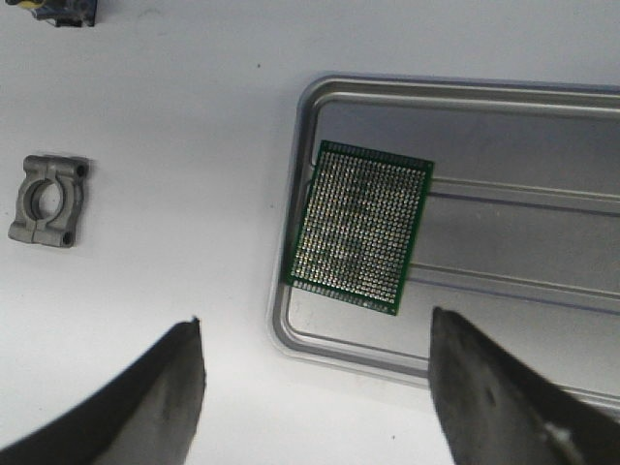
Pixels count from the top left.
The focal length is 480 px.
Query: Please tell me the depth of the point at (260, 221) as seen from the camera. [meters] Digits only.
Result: 0.266
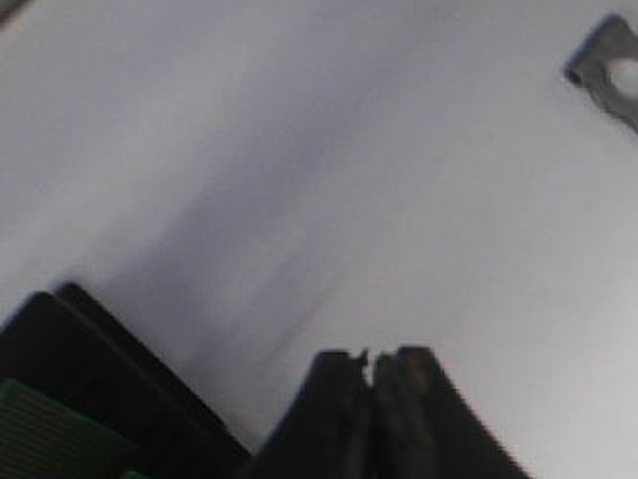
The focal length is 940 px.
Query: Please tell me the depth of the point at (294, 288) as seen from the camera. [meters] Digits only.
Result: 0.413
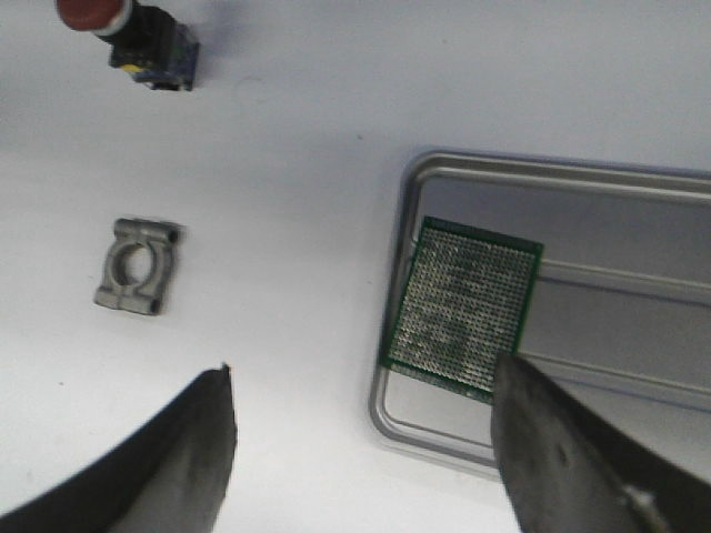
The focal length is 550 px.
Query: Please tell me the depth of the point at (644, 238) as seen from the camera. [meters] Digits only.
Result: 0.255
